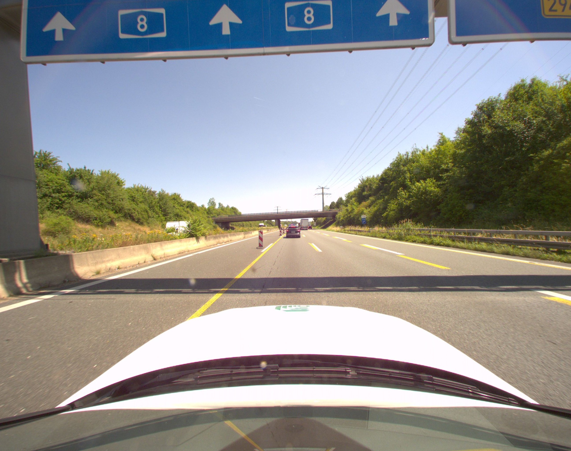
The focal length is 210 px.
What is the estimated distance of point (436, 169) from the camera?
29083mm

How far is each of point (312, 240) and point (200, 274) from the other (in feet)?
55.1

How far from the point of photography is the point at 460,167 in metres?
25.0

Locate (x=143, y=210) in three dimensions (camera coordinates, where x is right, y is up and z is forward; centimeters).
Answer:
(-3285, 297, 4822)

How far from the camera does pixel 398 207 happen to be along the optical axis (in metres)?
32.3

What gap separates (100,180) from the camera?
40023 millimetres

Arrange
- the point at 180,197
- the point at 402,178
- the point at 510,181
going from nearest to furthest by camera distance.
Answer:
the point at 510,181 < the point at 402,178 < the point at 180,197

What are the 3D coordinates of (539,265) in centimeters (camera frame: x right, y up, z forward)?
(895, -145, 766)

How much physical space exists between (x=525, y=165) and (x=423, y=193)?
8.99 metres

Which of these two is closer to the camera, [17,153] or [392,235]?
[17,153]

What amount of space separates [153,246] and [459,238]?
18.0 m

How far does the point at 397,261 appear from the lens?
8788mm

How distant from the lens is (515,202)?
1611cm

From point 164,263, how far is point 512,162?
25.9 metres

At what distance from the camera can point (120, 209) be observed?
41098 mm

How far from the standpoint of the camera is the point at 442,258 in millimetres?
9428

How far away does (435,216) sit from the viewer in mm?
24518

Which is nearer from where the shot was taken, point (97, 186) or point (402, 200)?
point (402, 200)

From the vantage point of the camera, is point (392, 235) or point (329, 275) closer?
point (329, 275)

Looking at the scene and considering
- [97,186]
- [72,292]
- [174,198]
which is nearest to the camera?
[72,292]

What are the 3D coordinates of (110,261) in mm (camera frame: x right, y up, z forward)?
(-6455, -1343, 7722)

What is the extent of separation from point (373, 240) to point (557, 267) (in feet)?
44.9

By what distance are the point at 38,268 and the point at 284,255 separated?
322 inches
